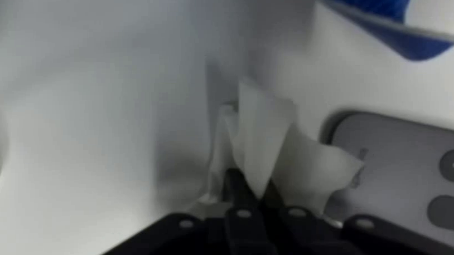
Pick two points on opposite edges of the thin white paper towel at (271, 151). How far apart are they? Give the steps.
Physical span ~ 5.9 cm
Edge pixels: (214, 139), (358, 171)
Apparent span = sqrt((358 - 214)**2 + (171 - 139)**2) = 148 px
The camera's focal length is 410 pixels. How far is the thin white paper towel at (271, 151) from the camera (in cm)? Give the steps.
Depth = focal length * physical span / apparent span = 410 * 5.9 / 148 = 16.3 cm
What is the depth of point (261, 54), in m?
0.171
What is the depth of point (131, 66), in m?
0.175
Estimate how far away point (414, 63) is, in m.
0.168
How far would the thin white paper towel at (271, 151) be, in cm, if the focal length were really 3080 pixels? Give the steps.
Depth = focal length * physical span / apparent span = 3080 * 5.9 / 148 = 122.8 cm
